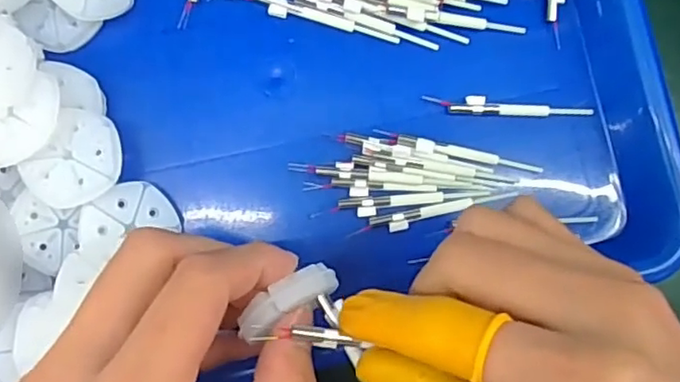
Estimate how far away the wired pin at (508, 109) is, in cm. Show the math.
Endpoints: (433, 104), (594, 110)
Physical size ≈ 7.5 cm
Size in the image = sqrt((594 - 433)^2 + (110 - 104)^2) = 161 px
Focal length ≈ 600 px
Distance = focal length * physical size / size in the image = 600 * 7.5 / 161 = 28.0 cm
